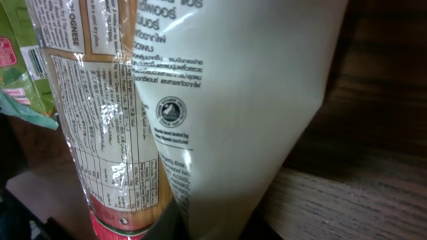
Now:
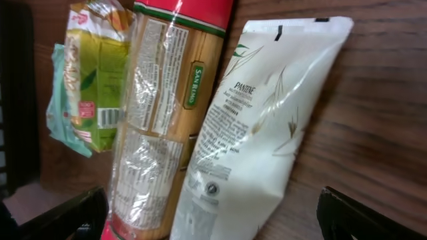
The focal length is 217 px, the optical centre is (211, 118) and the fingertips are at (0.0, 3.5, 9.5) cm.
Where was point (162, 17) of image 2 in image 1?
out of view
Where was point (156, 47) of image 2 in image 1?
out of view
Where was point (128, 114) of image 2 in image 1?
[42, 28]
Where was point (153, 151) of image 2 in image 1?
[108, 87]
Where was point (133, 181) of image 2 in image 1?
[96, 146]
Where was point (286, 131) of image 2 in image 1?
out of view
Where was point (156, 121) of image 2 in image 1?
[96, 31]
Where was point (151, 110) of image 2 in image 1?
[78, 8]
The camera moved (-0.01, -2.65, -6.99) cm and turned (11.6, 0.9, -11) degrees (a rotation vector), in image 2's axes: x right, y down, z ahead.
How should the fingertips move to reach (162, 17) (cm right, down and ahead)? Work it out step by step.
Match in image 1: out of view, so can't triangulate
Depth by eye ≈ 13.7 cm
Right of the camera = (x - centre x) × depth / focal length = (162 - 211) × 13.7 / 217 = -3.1 cm
Down from the camera = (y - centre y) × depth / focal length = (17 - 118) × 13.7 / 217 = -6.4 cm
Offset = (right, down, depth) - fingertips = (-3.1, -6.4, 13.7) - (0.0, 3.5, 9.5) = (-3.1, -9.9, 4.2) cm
Would closing now pinch that exact spot? no
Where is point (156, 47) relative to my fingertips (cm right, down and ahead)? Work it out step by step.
Match in image 1: out of view, so can't triangulate
Depth by eye ≈ 14.1 cm
Right of the camera = (x - centre x) × depth / focal length = (156 - 211) × 14.1 / 217 = -3.6 cm
Down from the camera = (y - centre y) × depth / focal length = (47 - 118) × 14.1 / 217 = -4.6 cm
Offset = (right, down, depth) - fingertips = (-3.6, -4.6, 14.1) - (0.0, 3.5, 9.5) = (-3.6, -8.1, 4.6) cm
Would closing now pinch that exact spot? no
